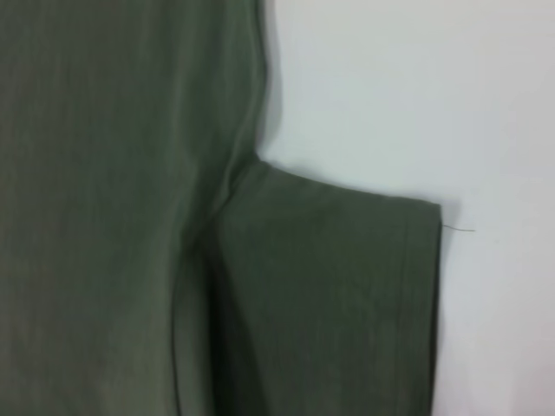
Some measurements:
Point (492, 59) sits 0.236 m from the camera.
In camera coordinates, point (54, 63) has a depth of 0.326 m.
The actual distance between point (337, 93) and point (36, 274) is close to 0.189 m.
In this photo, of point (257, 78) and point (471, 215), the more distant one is point (257, 78).
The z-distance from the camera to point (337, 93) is 0.258 m.
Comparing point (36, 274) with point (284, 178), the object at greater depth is point (36, 274).
